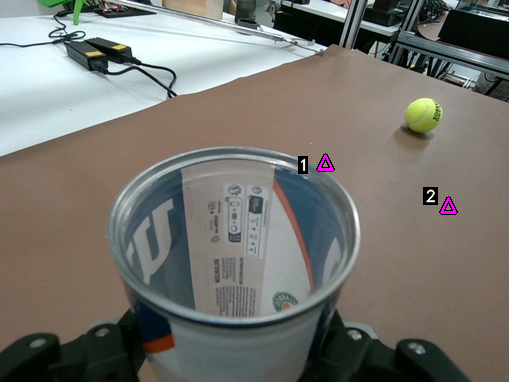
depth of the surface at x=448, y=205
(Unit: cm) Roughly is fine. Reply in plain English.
It's 46 cm away.
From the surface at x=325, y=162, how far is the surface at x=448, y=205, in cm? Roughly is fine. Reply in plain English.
Best guess: 20 cm.
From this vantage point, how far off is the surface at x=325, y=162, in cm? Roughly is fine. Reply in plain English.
Roughly 51 cm from the viewpoint.
